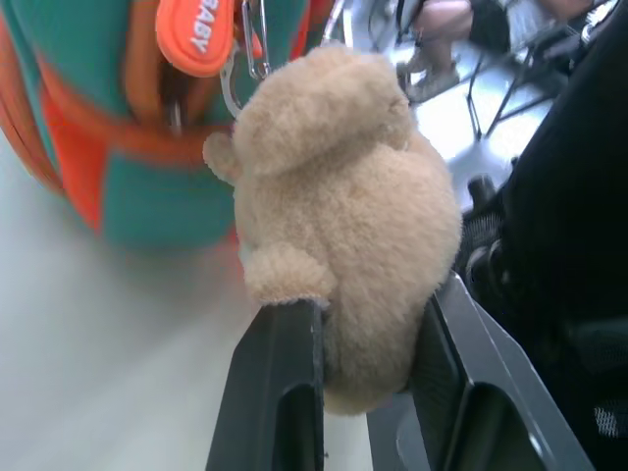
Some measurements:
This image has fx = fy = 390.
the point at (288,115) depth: 2.9 inches
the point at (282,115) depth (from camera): 2.9 inches
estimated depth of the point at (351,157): 3.1 inches
